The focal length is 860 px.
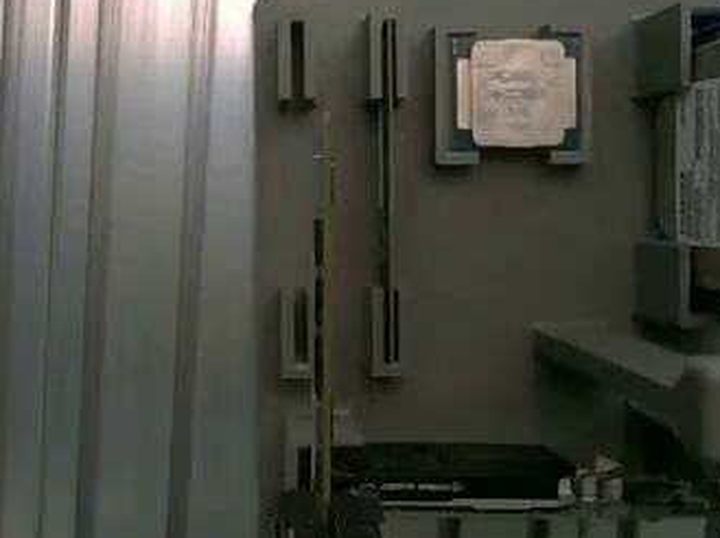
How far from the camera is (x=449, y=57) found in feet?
1.16

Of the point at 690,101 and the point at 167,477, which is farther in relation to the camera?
the point at 167,477

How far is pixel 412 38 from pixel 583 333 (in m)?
0.14

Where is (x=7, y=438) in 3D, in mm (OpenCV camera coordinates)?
(-150, 73, 357)

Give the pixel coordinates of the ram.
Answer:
[322, 342]

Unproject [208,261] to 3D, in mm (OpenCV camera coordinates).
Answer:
(-64, -3, 362)

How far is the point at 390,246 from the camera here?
1.154ft

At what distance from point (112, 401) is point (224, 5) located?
175mm

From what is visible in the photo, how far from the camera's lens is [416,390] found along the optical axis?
0.37 m

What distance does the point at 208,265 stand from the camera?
0.36 metres

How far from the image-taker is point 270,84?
0.36 metres

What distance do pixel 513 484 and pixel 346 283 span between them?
107 mm

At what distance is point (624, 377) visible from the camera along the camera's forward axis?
0.29 m

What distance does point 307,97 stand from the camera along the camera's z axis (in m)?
0.34

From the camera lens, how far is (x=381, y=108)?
348 millimetres

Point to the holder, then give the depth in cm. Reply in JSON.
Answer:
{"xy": [497, 278], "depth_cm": 37.2}

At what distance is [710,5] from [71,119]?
25.8cm
